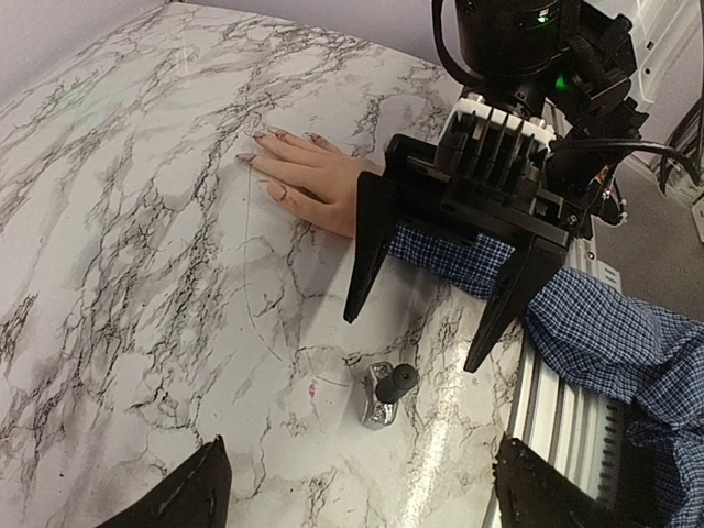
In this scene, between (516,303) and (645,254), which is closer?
(516,303)

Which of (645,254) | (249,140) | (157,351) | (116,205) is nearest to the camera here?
(157,351)

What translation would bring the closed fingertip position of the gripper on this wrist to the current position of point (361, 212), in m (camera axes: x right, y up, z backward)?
(0.000, 0.084, -0.100)

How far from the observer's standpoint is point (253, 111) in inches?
14.69

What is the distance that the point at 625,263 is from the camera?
0.374 meters

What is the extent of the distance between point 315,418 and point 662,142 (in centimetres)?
71.7

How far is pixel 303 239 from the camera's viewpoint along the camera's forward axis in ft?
0.979

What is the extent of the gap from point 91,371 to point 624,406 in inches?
17.61

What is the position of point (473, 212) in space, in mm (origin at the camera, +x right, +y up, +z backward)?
(58, 30, -180)

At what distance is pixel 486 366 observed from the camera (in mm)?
270

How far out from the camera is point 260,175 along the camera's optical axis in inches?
12.82

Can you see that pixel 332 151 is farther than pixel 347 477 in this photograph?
Yes

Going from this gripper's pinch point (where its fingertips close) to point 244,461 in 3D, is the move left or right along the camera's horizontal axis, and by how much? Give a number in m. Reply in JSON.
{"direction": "left", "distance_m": 0.073}

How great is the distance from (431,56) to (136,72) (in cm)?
45.5

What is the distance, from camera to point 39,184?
0.905 feet

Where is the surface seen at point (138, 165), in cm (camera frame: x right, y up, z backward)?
(-21.5, 10.3, -30.8)

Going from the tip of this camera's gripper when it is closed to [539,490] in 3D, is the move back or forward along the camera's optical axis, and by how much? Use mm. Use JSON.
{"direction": "back", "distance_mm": 28}

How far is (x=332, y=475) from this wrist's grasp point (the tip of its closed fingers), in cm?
14.2

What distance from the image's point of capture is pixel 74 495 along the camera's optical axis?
6.44 inches

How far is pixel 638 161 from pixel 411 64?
1.481 ft

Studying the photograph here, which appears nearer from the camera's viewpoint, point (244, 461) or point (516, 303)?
point (516, 303)

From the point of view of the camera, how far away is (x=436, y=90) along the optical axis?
46.8 centimetres

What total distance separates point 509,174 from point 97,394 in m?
0.271

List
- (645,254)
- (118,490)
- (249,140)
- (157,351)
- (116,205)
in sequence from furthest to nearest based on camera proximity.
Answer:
1. (645,254)
2. (249,140)
3. (116,205)
4. (157,351)
5. (118,490)

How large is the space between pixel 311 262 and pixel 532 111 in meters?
0.193

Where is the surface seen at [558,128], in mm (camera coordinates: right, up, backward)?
(318, 229, -505)

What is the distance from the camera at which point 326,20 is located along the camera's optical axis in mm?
550
